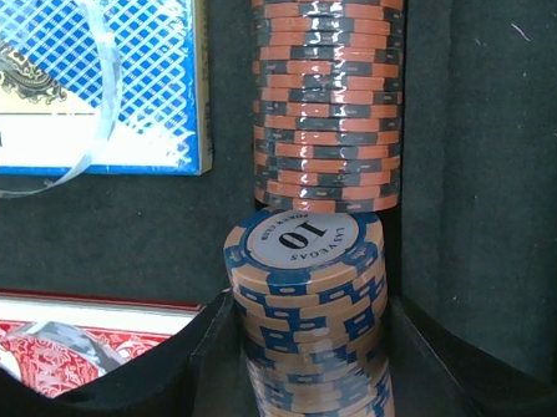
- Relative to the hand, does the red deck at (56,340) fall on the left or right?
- left
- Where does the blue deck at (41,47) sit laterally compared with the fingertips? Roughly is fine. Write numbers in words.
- left seven centimetres
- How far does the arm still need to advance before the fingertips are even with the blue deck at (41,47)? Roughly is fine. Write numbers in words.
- four centimetres
